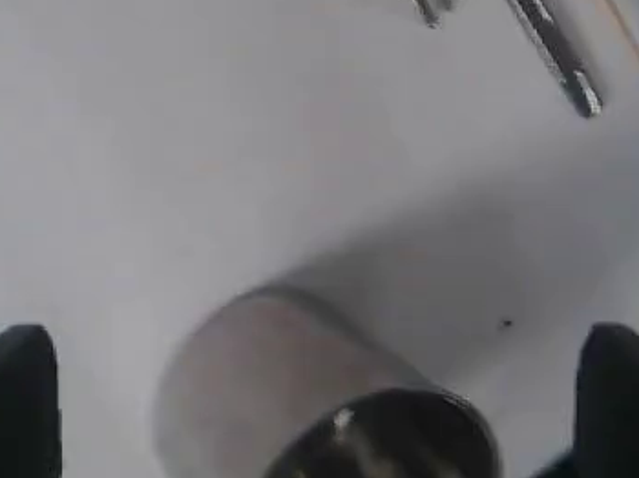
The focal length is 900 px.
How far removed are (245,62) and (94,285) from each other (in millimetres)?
84

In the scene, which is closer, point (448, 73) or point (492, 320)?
point (448, 73)

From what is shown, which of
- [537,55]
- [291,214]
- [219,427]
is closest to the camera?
[219,427]

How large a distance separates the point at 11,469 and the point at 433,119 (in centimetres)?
23.6

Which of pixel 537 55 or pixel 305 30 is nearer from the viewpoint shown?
pixel 305 30

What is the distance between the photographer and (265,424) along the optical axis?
0.796 feet

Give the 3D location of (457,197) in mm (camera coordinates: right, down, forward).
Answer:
(51, -15, 330)

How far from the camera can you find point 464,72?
12.52 inches

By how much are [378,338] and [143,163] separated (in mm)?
110

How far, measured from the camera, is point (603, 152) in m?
0.35

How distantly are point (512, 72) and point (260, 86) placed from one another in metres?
0.10

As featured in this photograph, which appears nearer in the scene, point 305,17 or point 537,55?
point 305,17

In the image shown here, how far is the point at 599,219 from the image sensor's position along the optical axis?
0.36 m

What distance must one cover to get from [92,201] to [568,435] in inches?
8.71

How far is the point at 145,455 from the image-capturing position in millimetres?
302

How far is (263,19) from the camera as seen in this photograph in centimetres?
28.1

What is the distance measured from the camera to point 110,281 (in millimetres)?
282

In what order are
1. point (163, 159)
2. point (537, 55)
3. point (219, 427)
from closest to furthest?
point (219, 427) → point (163, 159) → point (537, 55)

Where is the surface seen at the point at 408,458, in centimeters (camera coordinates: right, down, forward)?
(2.6, 6.5, 27.8)

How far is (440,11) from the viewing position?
30.6cm

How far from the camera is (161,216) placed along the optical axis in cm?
28.4

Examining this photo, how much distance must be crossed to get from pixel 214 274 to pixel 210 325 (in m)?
0.02

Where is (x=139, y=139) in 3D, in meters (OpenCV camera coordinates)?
(-0.055, -0.031, 0.274)
